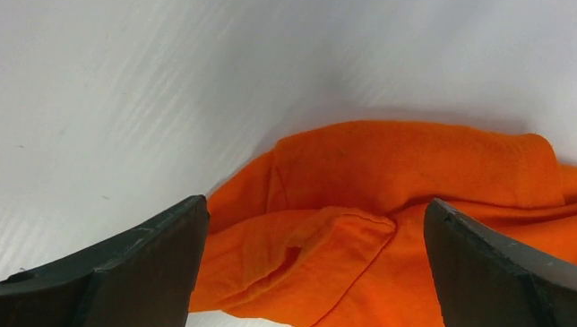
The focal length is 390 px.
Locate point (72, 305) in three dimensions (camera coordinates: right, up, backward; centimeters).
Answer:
(-3.9, -2.6, -7.1)

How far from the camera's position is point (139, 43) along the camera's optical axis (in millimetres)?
180

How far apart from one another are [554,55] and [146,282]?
0.643ft

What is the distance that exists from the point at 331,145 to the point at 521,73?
3.83 inches

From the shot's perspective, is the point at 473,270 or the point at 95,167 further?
the point at 95,167

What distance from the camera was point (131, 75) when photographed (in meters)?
0.18

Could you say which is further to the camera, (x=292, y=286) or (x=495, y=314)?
(x=292, y=286)

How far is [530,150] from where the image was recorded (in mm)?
174

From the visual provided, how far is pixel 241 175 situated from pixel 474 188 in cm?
11.5

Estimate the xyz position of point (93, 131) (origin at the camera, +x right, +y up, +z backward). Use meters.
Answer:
(-0.095, 0.016, -0.194)

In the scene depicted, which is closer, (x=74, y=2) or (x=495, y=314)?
(x=495, y=314)

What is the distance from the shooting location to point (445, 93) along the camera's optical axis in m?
0.18

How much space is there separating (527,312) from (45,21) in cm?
21.0

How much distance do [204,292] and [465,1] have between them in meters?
0.19

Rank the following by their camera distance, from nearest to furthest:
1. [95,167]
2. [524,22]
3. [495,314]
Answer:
[495,314] < [524,22] < [95,167]

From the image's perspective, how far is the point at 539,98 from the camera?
0.594 feet

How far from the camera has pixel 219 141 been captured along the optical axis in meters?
0.19

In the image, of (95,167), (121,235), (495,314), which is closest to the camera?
(495,314)

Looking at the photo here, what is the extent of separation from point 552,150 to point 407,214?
7.4 centimetres

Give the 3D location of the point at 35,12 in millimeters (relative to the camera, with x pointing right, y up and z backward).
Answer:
(-113, 68, -177)

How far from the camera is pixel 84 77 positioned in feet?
0.61

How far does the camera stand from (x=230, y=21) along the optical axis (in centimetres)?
17.5

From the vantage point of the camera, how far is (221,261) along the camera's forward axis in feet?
0.64
